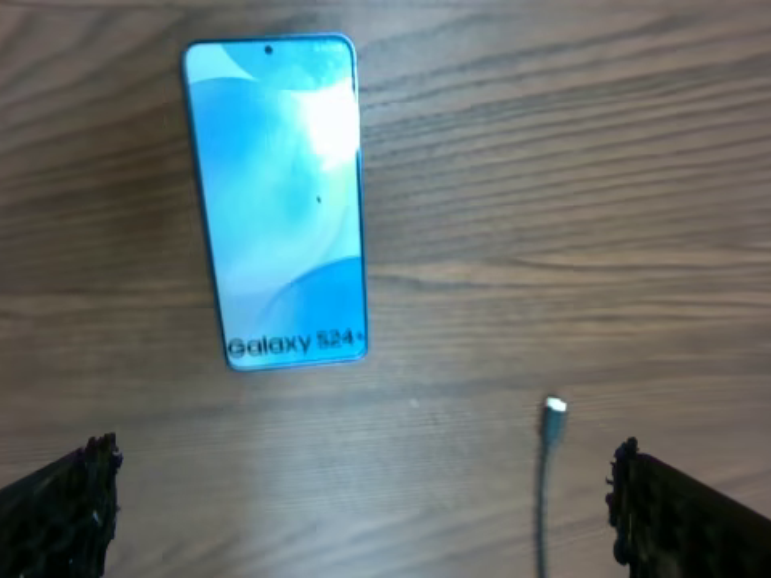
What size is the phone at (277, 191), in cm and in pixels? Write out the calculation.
True size ≈ 15.5 cm
Edges: (267, 39), (289, 366)
Size in pixels = √((289 − 267)² + (366 − 39)²) = 328 px
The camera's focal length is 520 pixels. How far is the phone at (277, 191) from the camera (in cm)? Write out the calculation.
Depth = focal length × true size / size in pixels = 520 × 15.5 / 328 = 24.6 cm
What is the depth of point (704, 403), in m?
0.335
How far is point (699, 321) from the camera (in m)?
0.314
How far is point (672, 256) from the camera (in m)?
0.296
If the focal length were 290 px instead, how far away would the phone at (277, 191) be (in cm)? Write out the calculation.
Depth = focal length × true size / size in pixels = 290 × 15.5 / 328 = 13.7 cm
